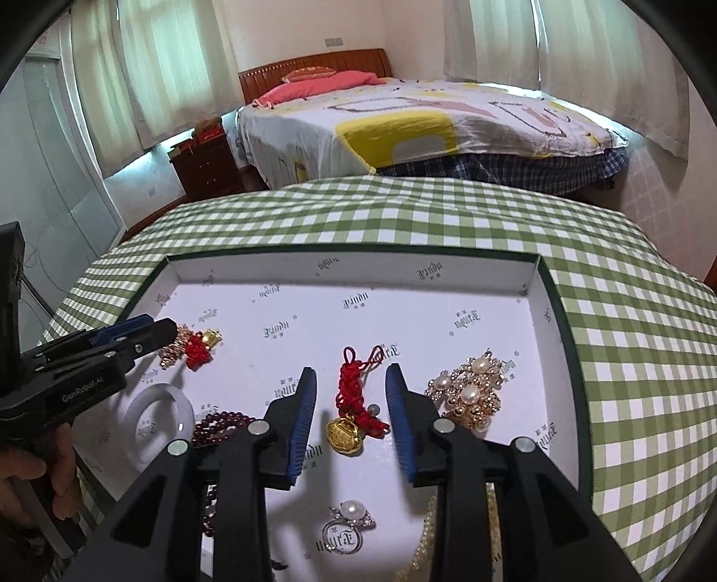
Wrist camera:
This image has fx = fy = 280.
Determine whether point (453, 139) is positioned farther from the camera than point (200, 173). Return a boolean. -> false
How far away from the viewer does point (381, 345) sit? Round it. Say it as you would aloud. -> seventeen centimetres
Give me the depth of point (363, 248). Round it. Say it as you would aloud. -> eighteen centimetres
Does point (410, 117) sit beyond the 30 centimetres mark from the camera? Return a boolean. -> true
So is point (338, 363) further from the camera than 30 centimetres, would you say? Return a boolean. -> false
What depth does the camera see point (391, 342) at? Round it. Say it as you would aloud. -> seventeen centimetres
